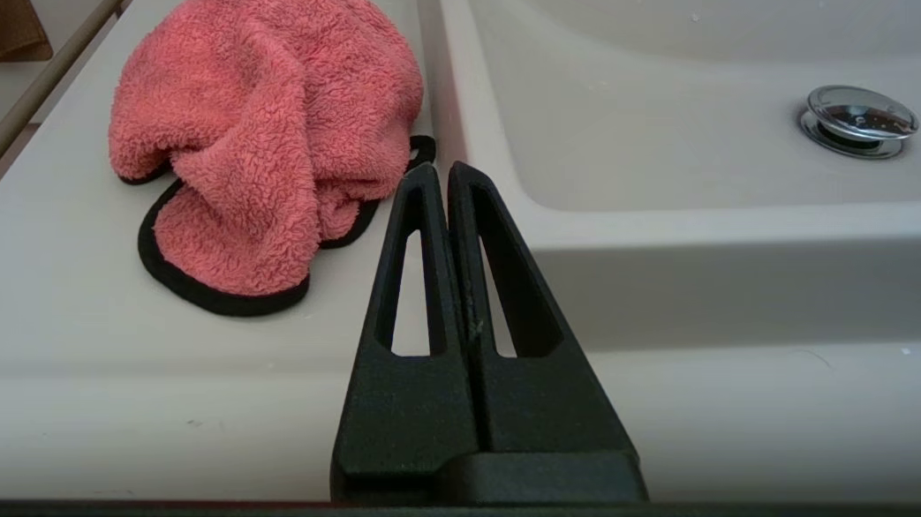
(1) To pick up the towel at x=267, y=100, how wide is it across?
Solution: 0.151 metres
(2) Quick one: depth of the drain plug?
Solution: 0.396 metres
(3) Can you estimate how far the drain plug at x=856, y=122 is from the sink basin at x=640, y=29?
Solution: 0.164 metres
